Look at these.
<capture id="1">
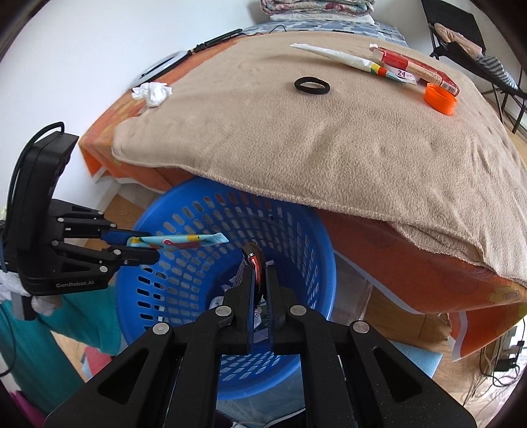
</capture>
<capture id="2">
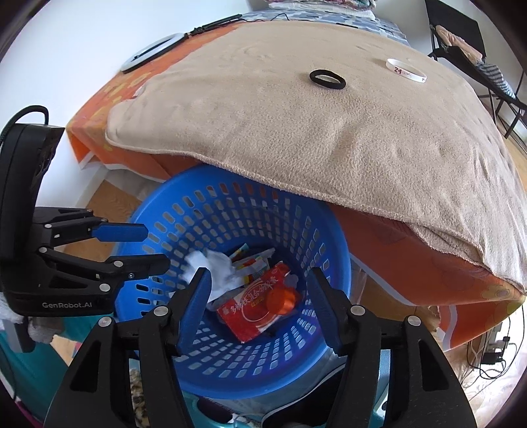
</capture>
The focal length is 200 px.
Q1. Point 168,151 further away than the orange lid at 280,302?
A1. No.

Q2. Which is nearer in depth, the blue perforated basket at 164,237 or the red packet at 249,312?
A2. The blue perforated basket.

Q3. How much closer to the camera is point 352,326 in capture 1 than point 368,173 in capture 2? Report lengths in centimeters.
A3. 6.5 cm.

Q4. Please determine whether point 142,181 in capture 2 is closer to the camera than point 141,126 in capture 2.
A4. No.

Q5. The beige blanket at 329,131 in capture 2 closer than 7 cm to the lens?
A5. No.

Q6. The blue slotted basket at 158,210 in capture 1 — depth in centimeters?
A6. Around 24.7 cm.

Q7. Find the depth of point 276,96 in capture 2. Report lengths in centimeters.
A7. Around 18.1 cm.

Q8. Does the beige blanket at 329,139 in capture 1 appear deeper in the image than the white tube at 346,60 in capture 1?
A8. No.

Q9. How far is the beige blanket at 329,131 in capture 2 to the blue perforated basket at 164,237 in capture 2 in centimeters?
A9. Around 24.3 cm.

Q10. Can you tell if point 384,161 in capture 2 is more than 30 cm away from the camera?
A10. No.

